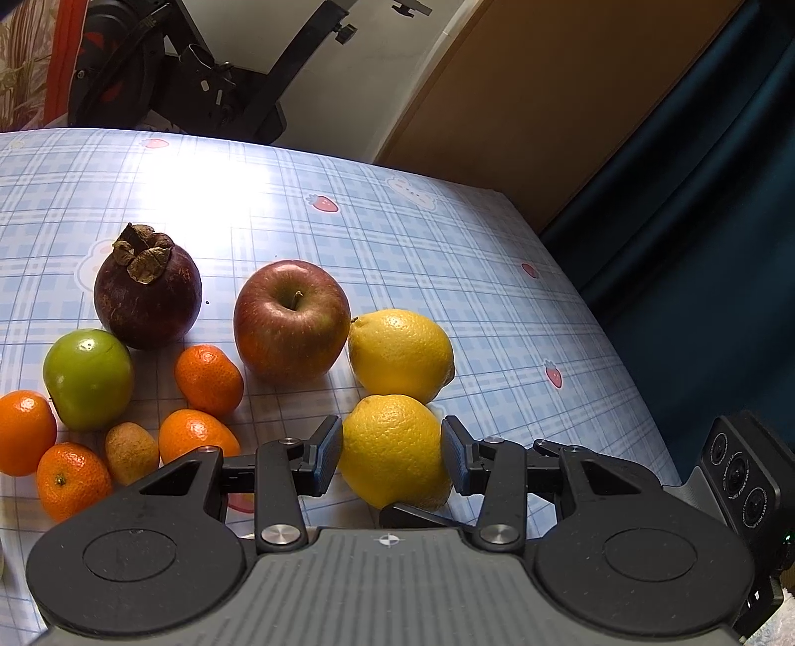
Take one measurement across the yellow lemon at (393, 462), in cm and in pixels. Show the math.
Real span ≈ 4.8 cm
Edges: (392, 394), (394, 502)
Span in pixels = sqrt((394 - 392)^2 + (502 - 394)^2) = 108 px
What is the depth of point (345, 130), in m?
1.07
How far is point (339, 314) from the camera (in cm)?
18.2
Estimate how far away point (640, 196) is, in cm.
49.4
